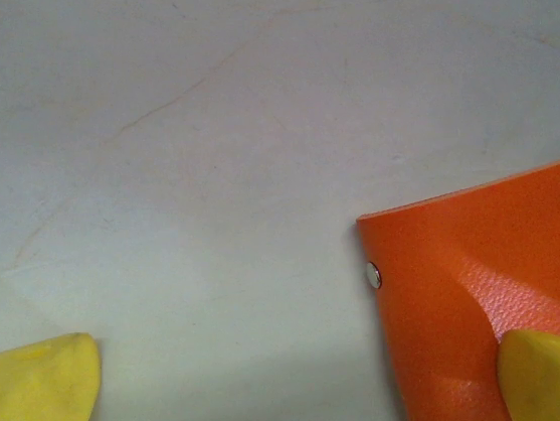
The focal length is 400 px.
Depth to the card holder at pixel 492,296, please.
Close to 9 cm.
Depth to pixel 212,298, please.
Close to 10 cm.
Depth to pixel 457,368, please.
Close to 9 cm.
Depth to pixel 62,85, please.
Close to 10 cm.
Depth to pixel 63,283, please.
Close to 10 cm.
